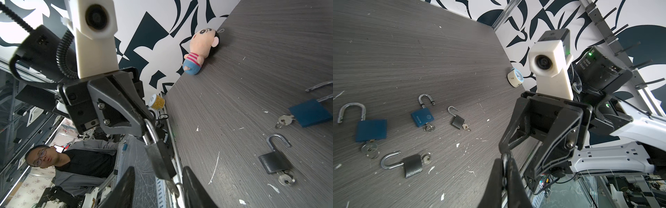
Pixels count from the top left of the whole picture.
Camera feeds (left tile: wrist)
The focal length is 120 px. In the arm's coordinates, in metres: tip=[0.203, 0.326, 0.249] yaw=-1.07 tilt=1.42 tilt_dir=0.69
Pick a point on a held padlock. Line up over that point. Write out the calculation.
Held padlock: pixel (160, 158)
Going straight down, the gripper lands at: (158, 172)
Offset right in the picture ≈ 0.008 m
Offset up in the picture ≈ 0.007 m
Picture right, in the arm's axes = (cos(yaw), sin(yaw)) = (cos(-1.07), sin(-1.07)) = (0.480, -0.877)
Picture up, in the arm's axes = (-sin(yaw), cos(yaw)) = (0.877, 0.480)
Move = offset right · picture right + offset up · picture up = 0.008 · (0.480, -0.877) + 0.007 · (0.877, 0.480) = (0.010, -0.004) m
Goal = tip + move = (0.203, 0.326) + (0.010, -0.004) = (0.213, 0.322) m
Distance to move = √(0.010² + (-0.004)²) = 0.011 m
Already lined up (within 0.02 m)? 0.011 < 0.02, so yes
